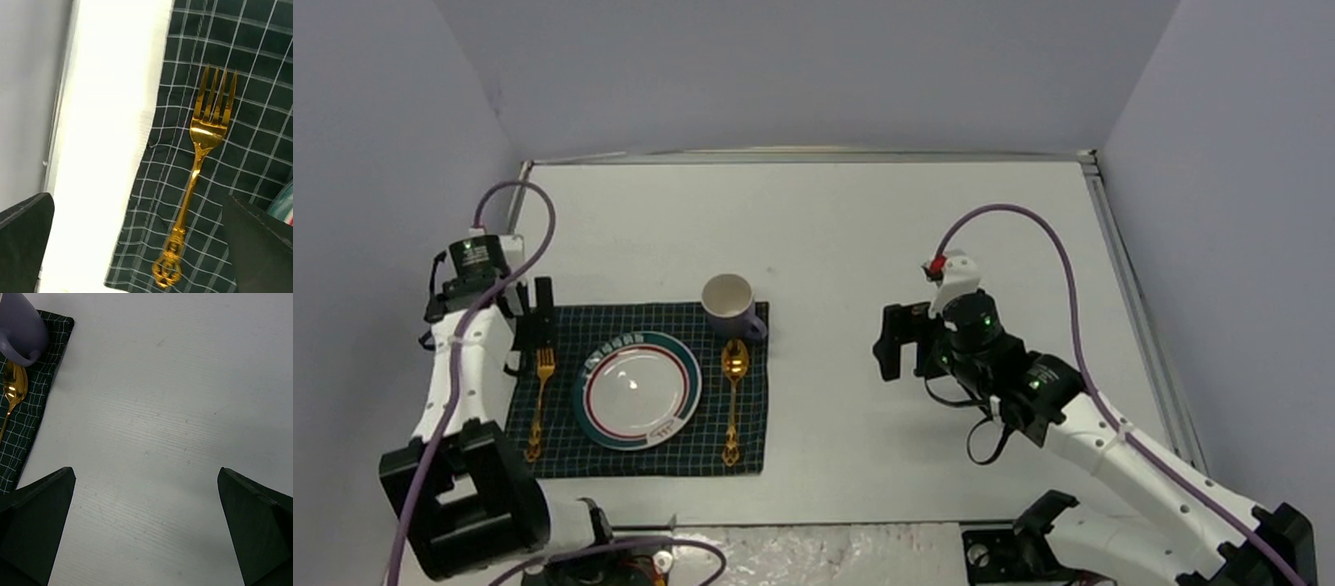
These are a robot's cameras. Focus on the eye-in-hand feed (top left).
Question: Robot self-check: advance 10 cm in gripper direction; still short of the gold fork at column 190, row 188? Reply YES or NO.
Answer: NO

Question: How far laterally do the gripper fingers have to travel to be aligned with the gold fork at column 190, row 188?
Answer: right 3.7 cm

